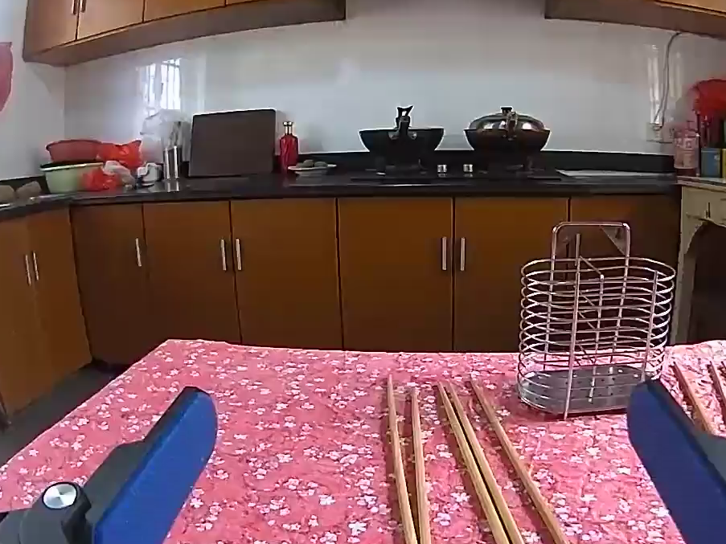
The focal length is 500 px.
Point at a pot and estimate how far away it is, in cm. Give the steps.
Pixel: (506, 131)
Endpoints: (467, 128), (549, 133)
Span in the image = √((549 - 467)² + (133 - 128)²) = 82 px
True span ≈ 29.6 cm
Depth = focal length · true span / span in the image = 500 · 29.6 / 82 = 180.5 cm
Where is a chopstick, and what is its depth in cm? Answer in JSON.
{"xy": [480, 392], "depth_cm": 46.4}
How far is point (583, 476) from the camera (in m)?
0.328
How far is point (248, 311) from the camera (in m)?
1.640
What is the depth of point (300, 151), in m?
2.084
